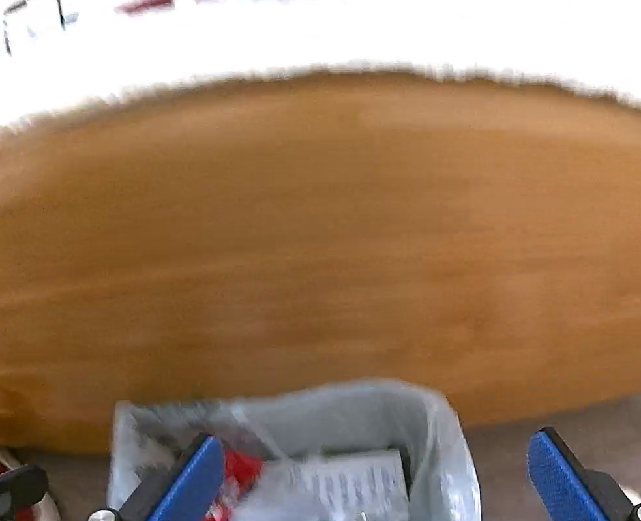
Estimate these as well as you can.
**Question:** Is the point at x=72, y=195 at a shallower depth than the point at x=177, y=389? Yes or no?
**Answer:** yes

**Question:** The point at x=536, y=422 and the point at x=459, y=343: which one is nearer to the camera?
**Answer:** the point at x=459, y=343

**Question:** Which is more close to camera, the point at x=63, y=234 or the point at x=445, y=427?
**Answer:** the point at x=63, y=234

**Question:** At what distance from the camera does the point at x=389, y=2 appear?
**Answer:** ~15.0 cm

